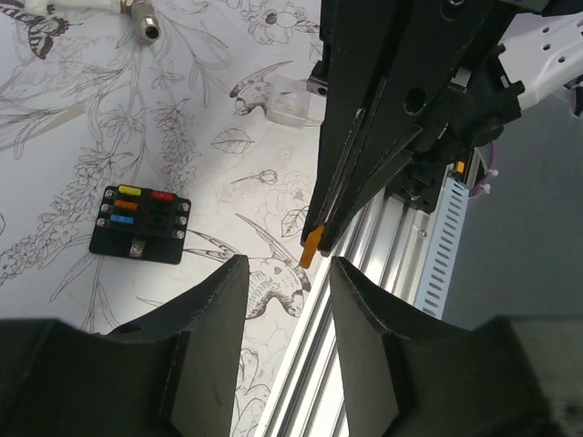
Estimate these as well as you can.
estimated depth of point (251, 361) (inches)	13.8
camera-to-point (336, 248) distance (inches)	16.4
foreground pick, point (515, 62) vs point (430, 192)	point (515, 62)
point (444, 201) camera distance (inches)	18.8
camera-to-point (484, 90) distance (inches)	14.2
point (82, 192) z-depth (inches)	14.0
